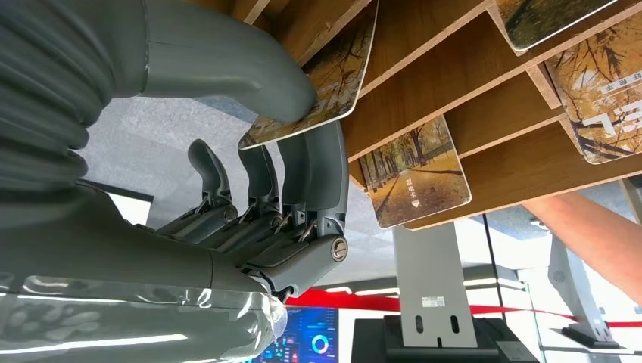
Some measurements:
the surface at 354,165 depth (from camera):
5.8in
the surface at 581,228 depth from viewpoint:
11.3in
